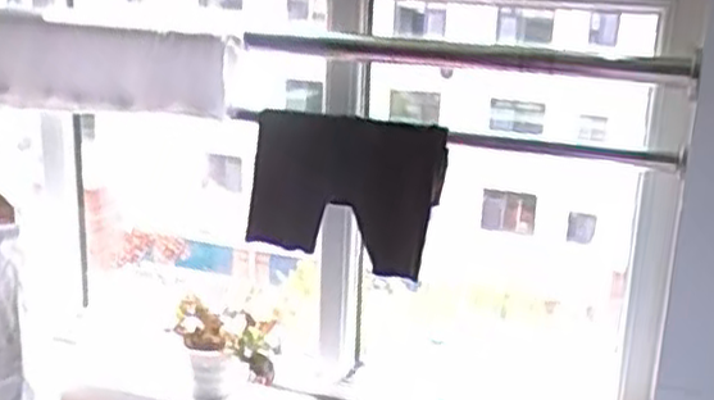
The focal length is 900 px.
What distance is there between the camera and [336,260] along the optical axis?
5.686 ft

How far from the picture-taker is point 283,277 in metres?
1.704

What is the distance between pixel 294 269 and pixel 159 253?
0.333 meters

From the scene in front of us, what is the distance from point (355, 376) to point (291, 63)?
685 millimetres

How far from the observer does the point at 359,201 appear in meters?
1.658

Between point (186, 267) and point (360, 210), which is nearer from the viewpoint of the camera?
point (360, 210)

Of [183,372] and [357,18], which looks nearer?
[357,18]

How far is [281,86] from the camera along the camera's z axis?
1.568 m

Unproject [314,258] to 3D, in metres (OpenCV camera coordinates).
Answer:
(-0.081, 0.112, 1.722)

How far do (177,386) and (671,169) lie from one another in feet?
3.478

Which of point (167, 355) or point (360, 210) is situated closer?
point (360, 210)

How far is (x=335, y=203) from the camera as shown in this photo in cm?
167.7

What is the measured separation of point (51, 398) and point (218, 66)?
0.951 metres

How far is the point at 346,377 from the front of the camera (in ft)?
6.114

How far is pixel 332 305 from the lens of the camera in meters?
1.771

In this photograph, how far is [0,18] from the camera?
5.698ft

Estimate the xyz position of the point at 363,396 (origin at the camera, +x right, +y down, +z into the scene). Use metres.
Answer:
(0.013, 0.399, 1.831)

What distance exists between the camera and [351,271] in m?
1.755

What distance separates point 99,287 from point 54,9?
663mm

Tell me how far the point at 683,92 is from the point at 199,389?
3.570ft

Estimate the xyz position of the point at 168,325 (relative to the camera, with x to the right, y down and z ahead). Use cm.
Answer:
(-39.3, 26.1, 186.9)
